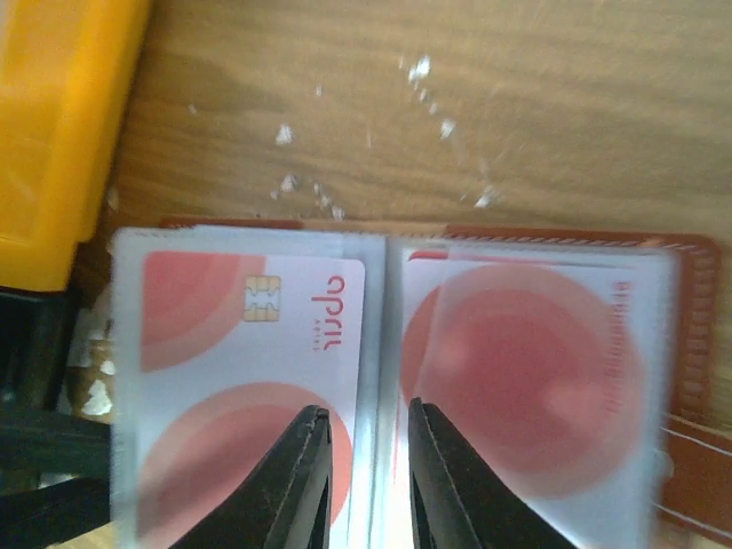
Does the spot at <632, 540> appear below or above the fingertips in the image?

below

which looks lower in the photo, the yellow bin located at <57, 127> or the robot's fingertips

the robot's fingertips

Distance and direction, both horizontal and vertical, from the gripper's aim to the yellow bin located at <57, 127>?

left by 9.1 cm / up by 5.4 cm

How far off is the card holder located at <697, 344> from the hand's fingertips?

7.3 cm

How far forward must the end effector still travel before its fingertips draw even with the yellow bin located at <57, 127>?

6.4 cm

